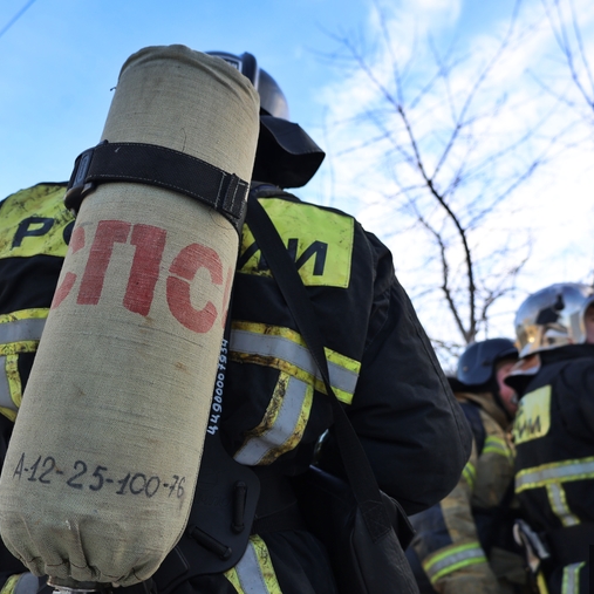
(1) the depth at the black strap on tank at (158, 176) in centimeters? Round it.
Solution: 95cm
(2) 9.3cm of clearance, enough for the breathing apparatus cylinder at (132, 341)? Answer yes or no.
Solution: No
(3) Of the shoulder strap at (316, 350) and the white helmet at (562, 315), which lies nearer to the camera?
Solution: The shoulder strap
